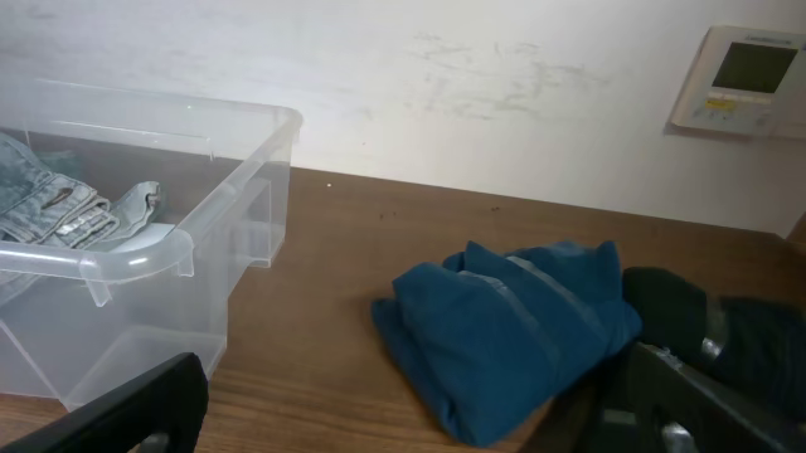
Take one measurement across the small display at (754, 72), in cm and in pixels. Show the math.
Physical size ≈ 5.3 cm
Opposite edges: (752, 91), (757, 46)
Size in the image = sqrt((757 - 752)^2 + (91 - 46)^2) = 45 px
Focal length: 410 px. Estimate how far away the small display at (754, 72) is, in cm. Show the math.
Depth = focal length * physical size / size in the image = 410 * 5.3 / 45 = 48.3 cm
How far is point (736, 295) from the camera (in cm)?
46.6
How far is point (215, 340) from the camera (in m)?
0.29
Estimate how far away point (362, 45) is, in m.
0.55
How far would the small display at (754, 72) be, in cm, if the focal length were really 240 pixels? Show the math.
Depth = focal length * physical size / size in the image = 240 * 5.3 / 45 = 28.3 cm
